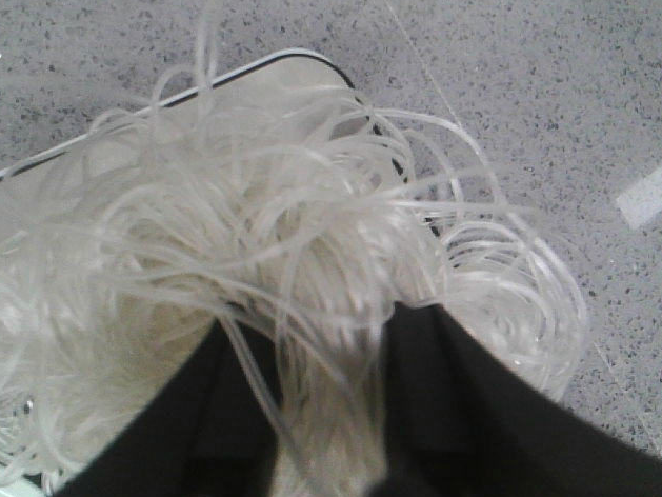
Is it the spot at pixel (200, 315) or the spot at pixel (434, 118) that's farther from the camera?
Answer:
The spot at pixel (434, 118).
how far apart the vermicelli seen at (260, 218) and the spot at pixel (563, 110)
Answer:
0.188 m.
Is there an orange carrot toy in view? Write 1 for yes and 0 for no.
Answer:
0
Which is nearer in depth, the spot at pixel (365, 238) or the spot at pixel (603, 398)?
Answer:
The spot at pixel (365, 238).
